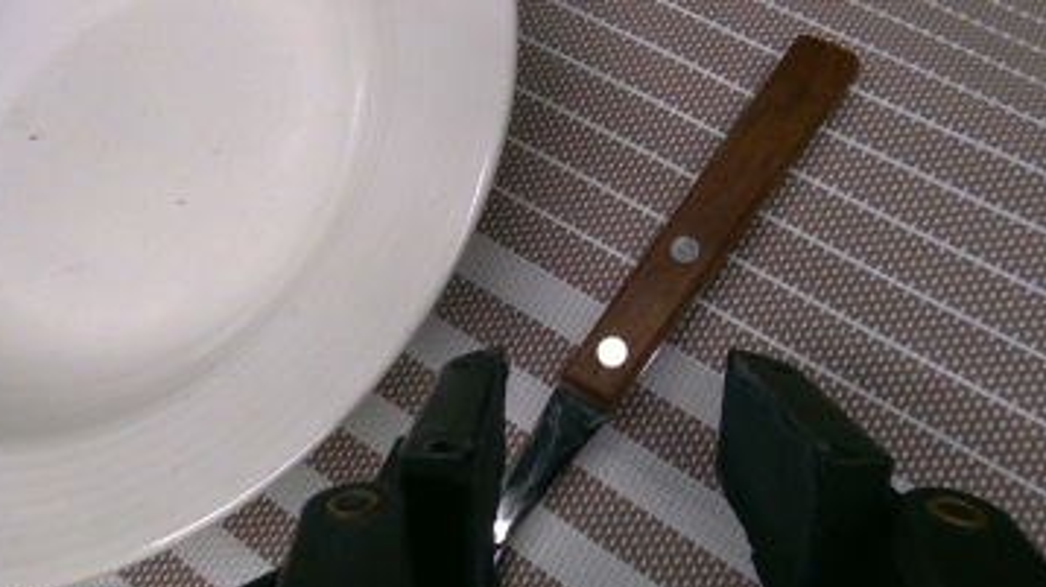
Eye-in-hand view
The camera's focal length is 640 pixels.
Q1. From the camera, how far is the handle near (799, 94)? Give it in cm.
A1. 14.6

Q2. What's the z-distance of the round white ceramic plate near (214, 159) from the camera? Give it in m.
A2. 0.164

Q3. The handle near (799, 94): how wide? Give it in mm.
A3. 15

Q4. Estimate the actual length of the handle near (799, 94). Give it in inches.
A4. 4.0

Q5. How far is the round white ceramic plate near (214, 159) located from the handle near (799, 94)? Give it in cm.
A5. 14.6

